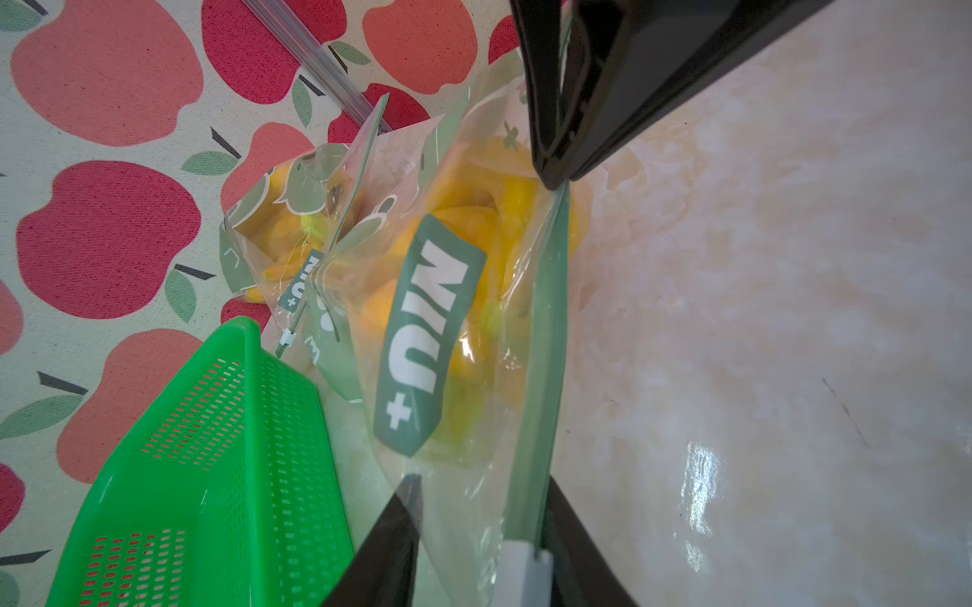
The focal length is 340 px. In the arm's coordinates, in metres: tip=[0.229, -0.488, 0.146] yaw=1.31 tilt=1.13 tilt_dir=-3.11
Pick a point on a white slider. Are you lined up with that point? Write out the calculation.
White slider: pixel (525, 573)
Spot straight below the gripper: (605, 510)
Gap right in the image ≈ 0.024 m, ignoring height (the point only appears left of the landing spot because of the viewpoint)
Gap up in the image ≈ -0.015 m
Image right, in the arm's axes = (cos(yaw), sin(yaw)) = (cos(1.31), sin(1.31)) = (0.258, 0.966)
Image up, in the arm's axes = (-sin(yaw), cos(yaw)) = (-0.966, 0.258)
Move = gap right × image right + gap up × image up = 0.024 × (0.258, 0.966) + (-0.015) × (-0.966, 0.258) = (0.021, 0.019) m
Goal = tip + move = (0.229, -0.488) + (0.021, 0.019) = (0.250, -0.469) m
Length of the move = √(0.021² + 0.019²) = 0.028 m
Lined up (within 0.02 m)? 0.028 ≥ 0.02, so no
